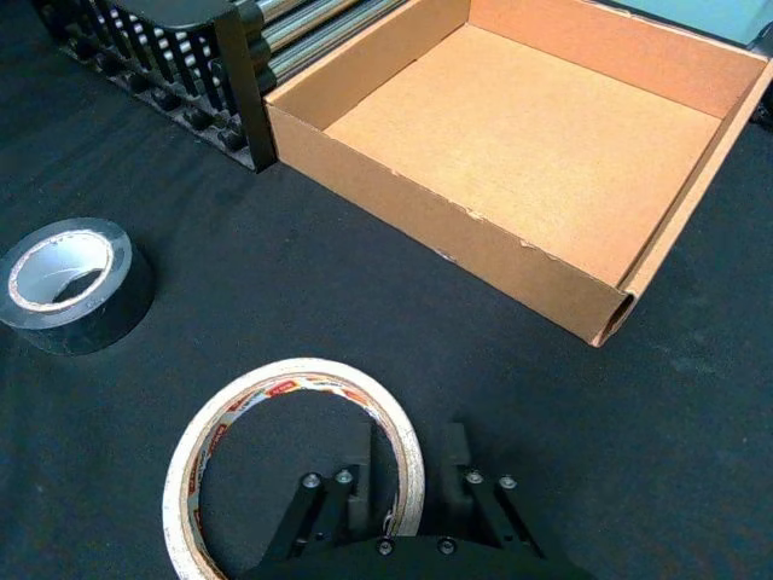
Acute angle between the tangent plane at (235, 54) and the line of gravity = 4°
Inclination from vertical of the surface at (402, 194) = 0°
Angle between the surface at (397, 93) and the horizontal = 0°
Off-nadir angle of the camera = 34°
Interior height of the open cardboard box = 3.8 cm
